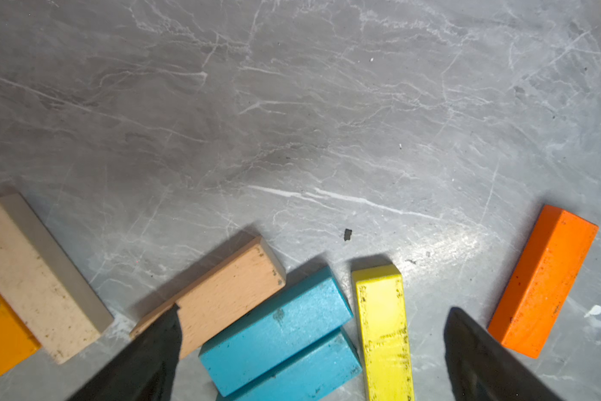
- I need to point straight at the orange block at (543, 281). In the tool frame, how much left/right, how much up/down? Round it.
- Right 6 inches; down 2 inches.
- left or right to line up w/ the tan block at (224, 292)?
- Left.
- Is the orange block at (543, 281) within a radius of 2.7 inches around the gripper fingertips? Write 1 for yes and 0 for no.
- 0
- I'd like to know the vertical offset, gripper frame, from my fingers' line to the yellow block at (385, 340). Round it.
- Down 3 inches.
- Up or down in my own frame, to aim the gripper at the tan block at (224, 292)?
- Down.
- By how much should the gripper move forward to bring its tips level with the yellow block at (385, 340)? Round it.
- 2 inches.
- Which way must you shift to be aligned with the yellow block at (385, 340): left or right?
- Right.
